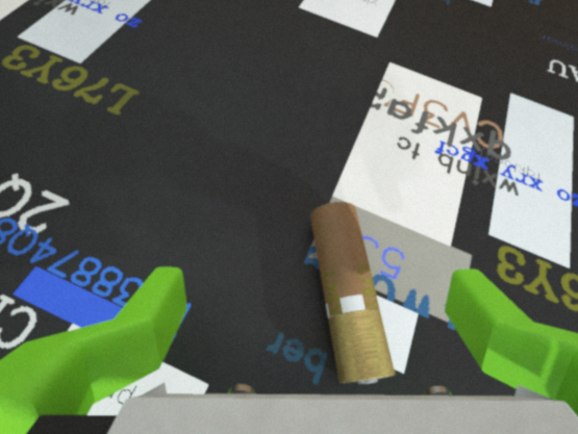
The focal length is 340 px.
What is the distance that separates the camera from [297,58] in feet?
0.705

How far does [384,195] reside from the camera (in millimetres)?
177

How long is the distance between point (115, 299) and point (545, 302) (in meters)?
0.193

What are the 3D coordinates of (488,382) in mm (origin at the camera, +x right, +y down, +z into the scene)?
(83, 69, 142)

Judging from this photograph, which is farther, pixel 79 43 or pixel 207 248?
pixel 79 43

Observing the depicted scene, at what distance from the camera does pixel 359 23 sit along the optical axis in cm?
23.7

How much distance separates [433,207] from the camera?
0.177m

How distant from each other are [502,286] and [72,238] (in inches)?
7.77

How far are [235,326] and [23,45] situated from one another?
0.200 meters

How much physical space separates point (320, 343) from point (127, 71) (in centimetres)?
18.0

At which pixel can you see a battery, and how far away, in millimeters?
(350, 296), 131 millimeters

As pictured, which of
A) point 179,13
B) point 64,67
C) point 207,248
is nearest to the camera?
point 207,248

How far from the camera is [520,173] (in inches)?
7.61

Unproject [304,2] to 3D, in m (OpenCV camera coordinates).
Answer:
(0.011, -0.152, 0.241)

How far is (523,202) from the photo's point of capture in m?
0.185

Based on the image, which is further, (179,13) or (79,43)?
(179,13)

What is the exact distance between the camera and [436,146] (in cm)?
19.6

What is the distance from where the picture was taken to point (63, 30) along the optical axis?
0.204 metres
